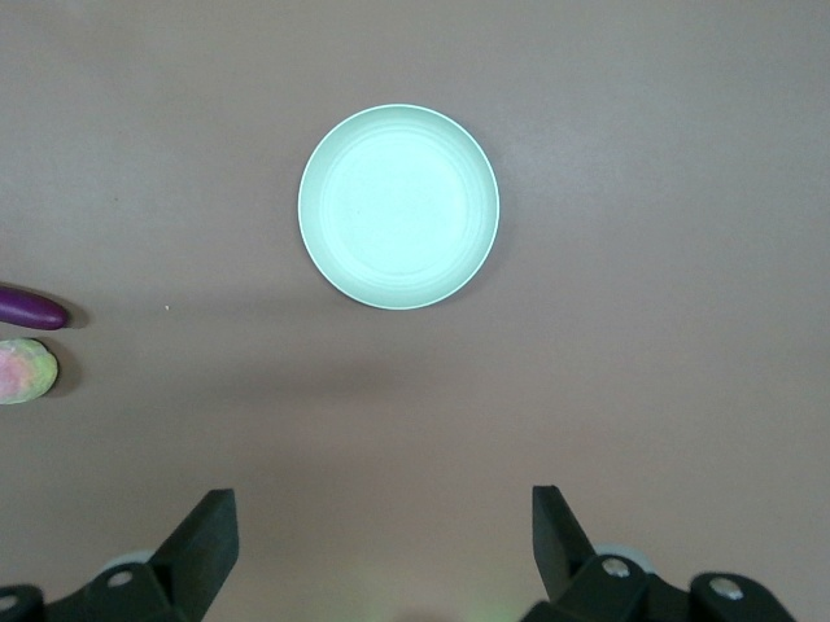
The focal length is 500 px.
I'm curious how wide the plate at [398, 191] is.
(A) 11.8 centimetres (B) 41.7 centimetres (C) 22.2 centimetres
(C)
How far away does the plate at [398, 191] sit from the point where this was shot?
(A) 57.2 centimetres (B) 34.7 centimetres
(A)
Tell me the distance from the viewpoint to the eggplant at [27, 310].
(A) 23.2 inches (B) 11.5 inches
(A)
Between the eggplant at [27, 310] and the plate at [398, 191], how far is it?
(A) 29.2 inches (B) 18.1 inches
(B)
